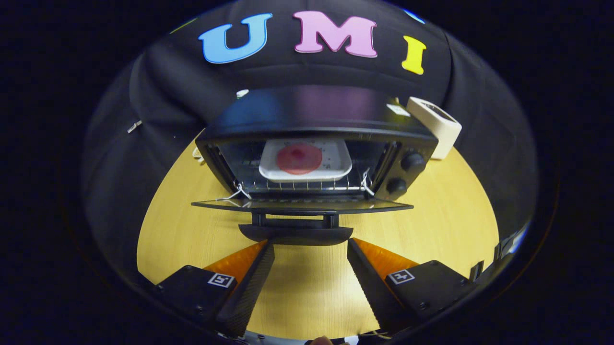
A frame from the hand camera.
(1) Which is further into the scene, the spot at (218, 103) or the spot at (423, 269)?
1: the spot at (423, 269)
2: the spot at (218, 103)
Solution: 2
(2) Give the depth of the spot at (302, 292) relative to the camera.
1: 18.7 centimetres
2: 8.6 centimetres
Solution: 1
(3) which is nearer, the spot at (176, 171) or the spot at (424, 244)
1: the spot at (176, 171)
2: the spot at (424, 244)
Solution: 2
(4) Depth estimate for the spot at (224, 106), please.
1: 12.8 centimetres
2: 57.3 centimetres
3: 27.0 centimetres
4: 121.6 centimetres
Solution: 2
(5) Need depth of the spot at (359, 221) from the camera.
1: 13.3 centimetres
2: 3.1 centimetres
3: 6.4 centimetres
4: 27.4 centimetres
Solution: 4
